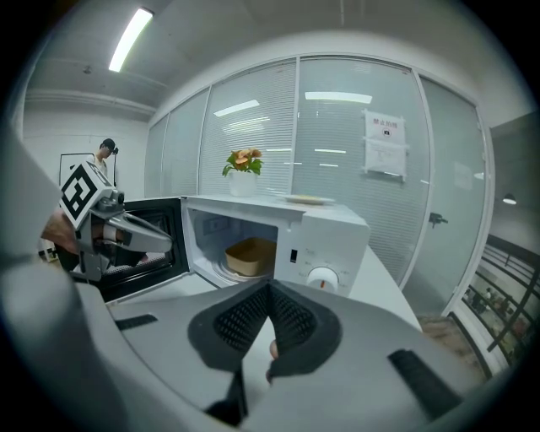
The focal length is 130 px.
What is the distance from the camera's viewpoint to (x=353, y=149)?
75.2cm

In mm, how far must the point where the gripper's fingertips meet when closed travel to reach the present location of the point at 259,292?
16

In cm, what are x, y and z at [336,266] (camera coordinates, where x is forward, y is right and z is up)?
(13.7, 7.7, -6.1)

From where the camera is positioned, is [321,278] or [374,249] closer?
[321,278]

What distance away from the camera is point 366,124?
2.195ft

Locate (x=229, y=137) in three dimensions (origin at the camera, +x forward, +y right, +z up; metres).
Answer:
(1.111, -0.414, 0.776)

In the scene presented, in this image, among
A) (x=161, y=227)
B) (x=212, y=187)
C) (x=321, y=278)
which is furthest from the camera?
(x=212, y=187)

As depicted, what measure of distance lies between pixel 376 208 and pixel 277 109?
43.92 inches

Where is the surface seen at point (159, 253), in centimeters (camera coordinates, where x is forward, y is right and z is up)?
(28.2, -31.9, -10.8)

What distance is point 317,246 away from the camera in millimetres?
149

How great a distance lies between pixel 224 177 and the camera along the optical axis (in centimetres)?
120.4

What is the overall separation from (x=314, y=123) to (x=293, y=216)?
0.990 metres

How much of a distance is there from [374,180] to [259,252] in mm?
893

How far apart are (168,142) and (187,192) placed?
105.0cm

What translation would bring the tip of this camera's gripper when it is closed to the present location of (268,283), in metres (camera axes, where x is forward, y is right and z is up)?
(-0.003, 0.004, -0.007)

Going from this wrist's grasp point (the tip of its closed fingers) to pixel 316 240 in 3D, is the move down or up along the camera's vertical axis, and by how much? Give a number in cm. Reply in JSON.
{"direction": "up", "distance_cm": 2.2}

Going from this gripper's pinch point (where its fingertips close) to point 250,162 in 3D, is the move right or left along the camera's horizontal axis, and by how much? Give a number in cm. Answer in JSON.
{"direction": "left", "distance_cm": 5.1}

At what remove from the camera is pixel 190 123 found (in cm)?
129.8

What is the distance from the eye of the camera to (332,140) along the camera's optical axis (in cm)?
79.4

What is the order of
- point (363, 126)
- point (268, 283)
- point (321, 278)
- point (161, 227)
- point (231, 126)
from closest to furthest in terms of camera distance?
1. point (268, 283)
2. point (321, 278)
3. point (161, 227)
4. point (363, 126)
5. point (231, 126)

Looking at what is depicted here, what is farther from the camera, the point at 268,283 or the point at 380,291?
the point at 380,291

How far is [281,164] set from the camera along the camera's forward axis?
0.966 metres

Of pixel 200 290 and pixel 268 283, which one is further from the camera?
pixel 200 290

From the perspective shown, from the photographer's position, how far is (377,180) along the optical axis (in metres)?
0.720

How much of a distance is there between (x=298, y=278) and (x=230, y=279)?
8.32 inches

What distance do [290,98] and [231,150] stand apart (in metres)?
0.714

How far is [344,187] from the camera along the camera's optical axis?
821 millimetres
